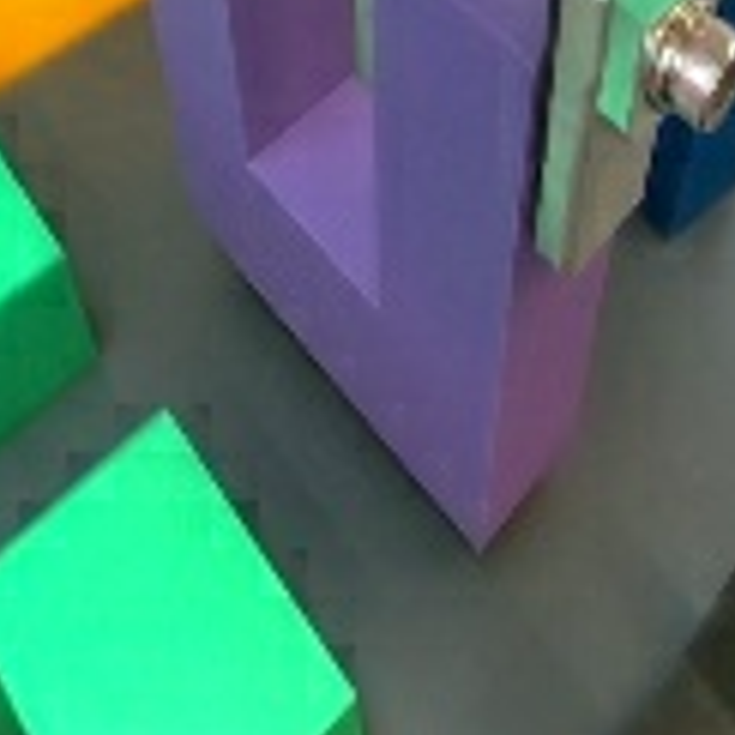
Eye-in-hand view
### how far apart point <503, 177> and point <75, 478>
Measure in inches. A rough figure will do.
5

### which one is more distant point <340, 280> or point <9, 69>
point <9, 69>

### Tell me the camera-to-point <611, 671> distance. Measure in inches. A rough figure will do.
8

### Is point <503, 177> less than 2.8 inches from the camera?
No

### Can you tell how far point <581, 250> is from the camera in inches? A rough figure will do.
5

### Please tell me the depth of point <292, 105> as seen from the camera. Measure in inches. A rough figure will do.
8

